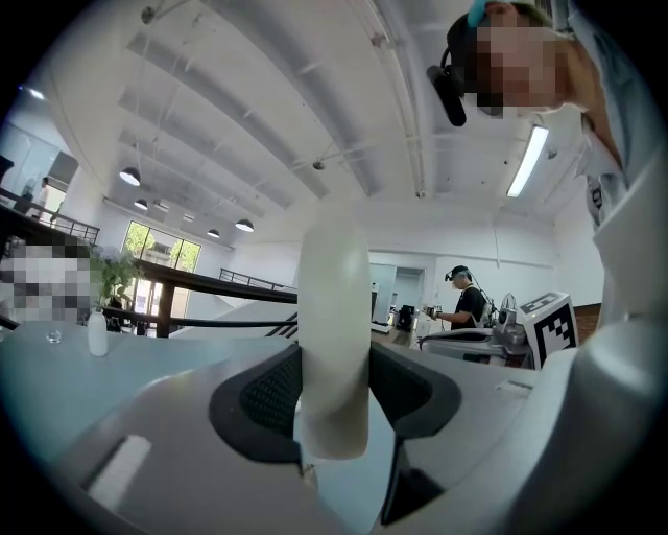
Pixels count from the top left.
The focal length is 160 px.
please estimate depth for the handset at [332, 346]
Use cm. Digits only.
8.4

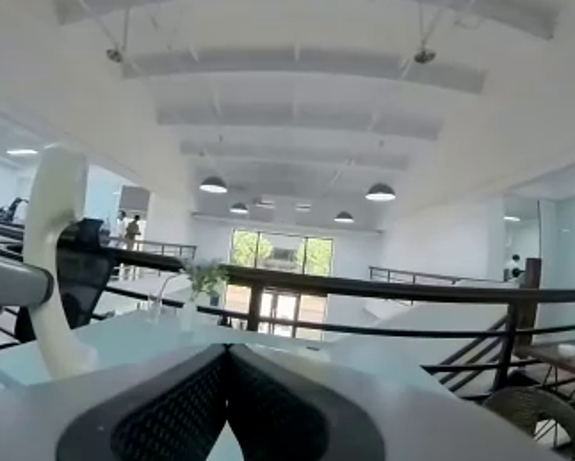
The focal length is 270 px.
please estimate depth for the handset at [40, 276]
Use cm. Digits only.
12.1

